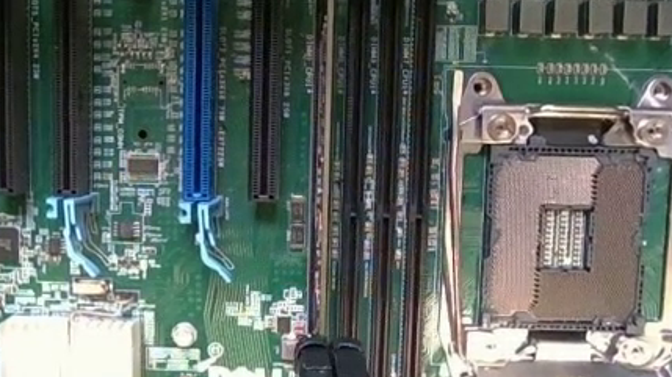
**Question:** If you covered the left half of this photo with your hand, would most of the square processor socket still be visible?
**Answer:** Yes.

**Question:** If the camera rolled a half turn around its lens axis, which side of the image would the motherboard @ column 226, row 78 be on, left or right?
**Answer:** Right.

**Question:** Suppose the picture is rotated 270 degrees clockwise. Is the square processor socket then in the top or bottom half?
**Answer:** Top.

